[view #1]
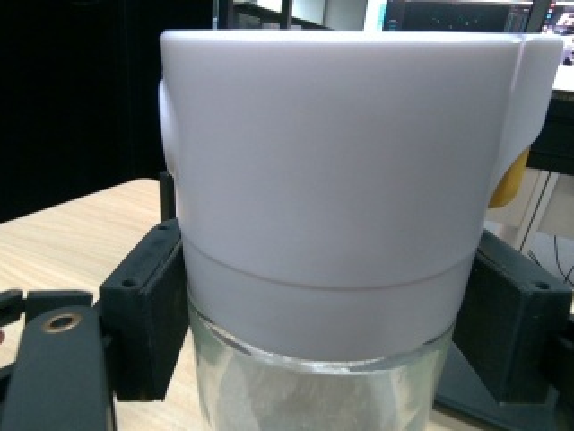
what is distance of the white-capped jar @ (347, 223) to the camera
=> Somewhere near 1.9 inches.
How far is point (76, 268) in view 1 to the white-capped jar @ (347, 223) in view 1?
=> Somewhere around 18.0 inches.
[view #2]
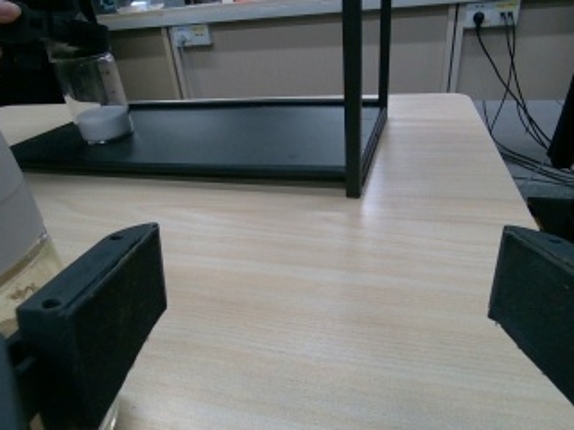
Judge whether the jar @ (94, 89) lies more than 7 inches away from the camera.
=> yes
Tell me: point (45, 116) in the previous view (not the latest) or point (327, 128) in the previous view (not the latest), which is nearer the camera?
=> Closer: point (327, 128) in the previous view (not the latest)
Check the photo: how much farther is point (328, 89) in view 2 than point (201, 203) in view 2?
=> Point (328, 89) in view 2 sits 55.2 inches further back.
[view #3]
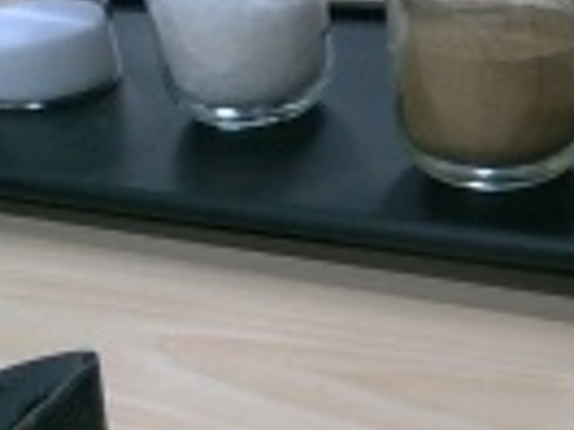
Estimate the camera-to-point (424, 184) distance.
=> The camera is 11.1 inches from point (424, 184).
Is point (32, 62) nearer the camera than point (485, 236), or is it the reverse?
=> Point (485, 236), by the look of it.
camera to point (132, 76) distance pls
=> Roughly 15.8 inches from the viewpoint.
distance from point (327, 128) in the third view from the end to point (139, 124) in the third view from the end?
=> It's about 66.1 inches.
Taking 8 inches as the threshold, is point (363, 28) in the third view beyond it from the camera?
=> yes
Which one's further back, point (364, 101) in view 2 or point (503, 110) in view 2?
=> My answer is point (503, 110) in view 2.
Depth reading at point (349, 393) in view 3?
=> The camera is 8.4 inches from point (349, 393) in view 3.
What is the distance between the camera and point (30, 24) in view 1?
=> The camera is 46.3 inches from point (30, 24) in view 1.
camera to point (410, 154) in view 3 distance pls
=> 11.0 inches or so.
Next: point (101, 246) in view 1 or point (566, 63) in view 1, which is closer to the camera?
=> Point (101, 246) in view 1, by the look of it.
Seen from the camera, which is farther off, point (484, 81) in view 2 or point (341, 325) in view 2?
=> Point (484, 81) in view 2, it's more distant.
